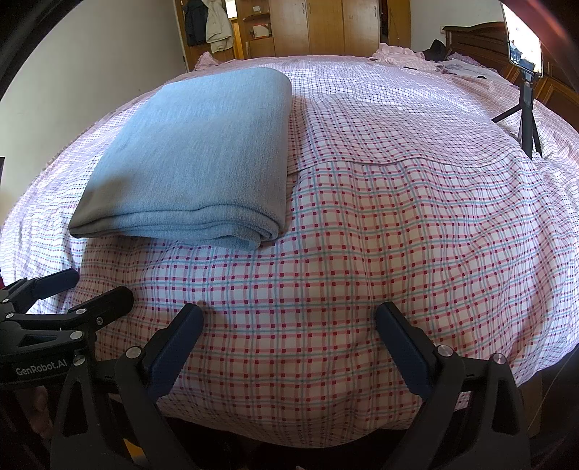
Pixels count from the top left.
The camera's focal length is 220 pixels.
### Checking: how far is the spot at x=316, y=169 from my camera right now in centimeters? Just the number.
13.6

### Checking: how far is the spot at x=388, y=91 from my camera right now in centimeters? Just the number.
26.2

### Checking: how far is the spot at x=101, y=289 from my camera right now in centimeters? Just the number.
11.8

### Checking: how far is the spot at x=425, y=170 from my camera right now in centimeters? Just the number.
13.0

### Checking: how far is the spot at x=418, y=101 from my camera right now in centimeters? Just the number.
23.8

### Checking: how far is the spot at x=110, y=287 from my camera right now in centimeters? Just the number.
12.1

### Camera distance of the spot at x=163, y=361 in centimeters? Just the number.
6.2

